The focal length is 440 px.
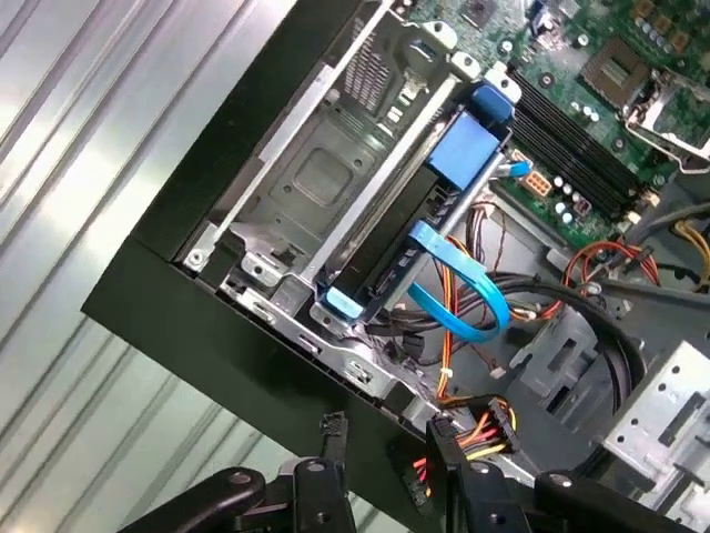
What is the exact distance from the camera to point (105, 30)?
0.324 meters

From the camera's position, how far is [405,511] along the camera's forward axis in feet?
0.617

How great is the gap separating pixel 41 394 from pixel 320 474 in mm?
351

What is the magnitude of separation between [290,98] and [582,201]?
265 mm

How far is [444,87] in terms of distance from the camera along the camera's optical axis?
189mm

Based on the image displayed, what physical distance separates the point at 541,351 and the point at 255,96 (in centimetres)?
25.5

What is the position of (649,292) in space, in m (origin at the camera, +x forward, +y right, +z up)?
(0.281, 0.191, -0.013)

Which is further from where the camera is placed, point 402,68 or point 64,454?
point 64,454

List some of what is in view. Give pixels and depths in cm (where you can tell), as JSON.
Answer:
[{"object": "flat cable", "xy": [477, 278]}, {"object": "disk", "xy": [391, 253], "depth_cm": 19.6}]

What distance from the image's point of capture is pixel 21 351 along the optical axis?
0.345 metres

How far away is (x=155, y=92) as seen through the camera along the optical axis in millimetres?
332

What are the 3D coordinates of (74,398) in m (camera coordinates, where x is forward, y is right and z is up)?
(0.351, -0.226, -0.102)

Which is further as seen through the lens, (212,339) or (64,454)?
(64,454)

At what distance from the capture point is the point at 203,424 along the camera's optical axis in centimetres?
36.0

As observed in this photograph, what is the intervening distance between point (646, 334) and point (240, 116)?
266 millimetres

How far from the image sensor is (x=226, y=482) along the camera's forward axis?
0.098 m

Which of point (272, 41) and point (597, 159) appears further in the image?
point (597, 159)

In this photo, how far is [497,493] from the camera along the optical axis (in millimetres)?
95
